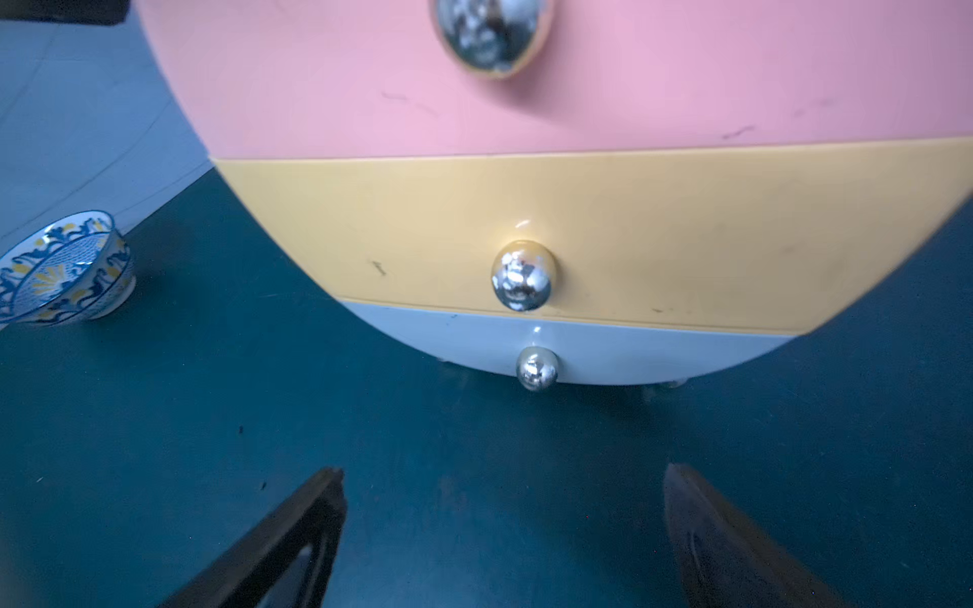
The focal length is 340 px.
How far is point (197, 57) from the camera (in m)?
0.077
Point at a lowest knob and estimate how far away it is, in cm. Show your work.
Location: (537, 369)
Edges: (533, 391), (541, 347)
Size in the image = sqrt((541 - 533)**2 + (391 - 347)**2) = 45 px
Real size ~ 1.9 cm
Depth = focal length * real size / size in the image = 340 * 1.9 / 45 = 14.4 cm
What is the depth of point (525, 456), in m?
0.218
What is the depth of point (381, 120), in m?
0.078
